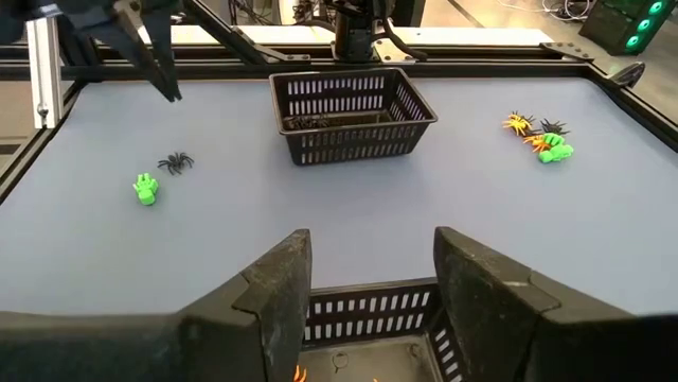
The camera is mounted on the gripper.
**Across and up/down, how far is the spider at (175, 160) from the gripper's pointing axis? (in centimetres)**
Move 17.7 centimetres left and 3.9 centimetres down.

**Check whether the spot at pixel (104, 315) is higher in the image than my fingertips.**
No.

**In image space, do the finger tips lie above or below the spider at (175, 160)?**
The finger tips appear below the spider at (175, 160) in the image.

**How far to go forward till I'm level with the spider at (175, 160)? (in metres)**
About 0.245 metres.

